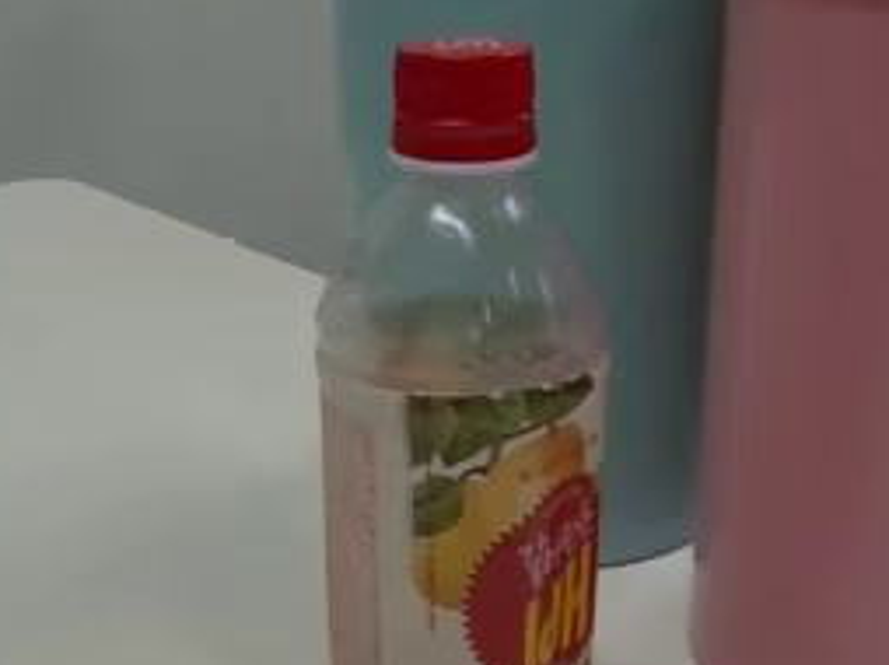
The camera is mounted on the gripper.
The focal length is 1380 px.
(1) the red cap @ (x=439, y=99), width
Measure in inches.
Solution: About 1.1in
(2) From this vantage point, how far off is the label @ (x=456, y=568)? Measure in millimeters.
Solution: About 312mm
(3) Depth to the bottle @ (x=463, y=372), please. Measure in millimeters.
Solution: About 290mm
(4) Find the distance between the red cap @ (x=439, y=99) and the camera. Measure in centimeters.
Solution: About 28.4cm
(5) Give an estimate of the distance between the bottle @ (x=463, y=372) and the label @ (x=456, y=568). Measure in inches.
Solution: About 1.9in
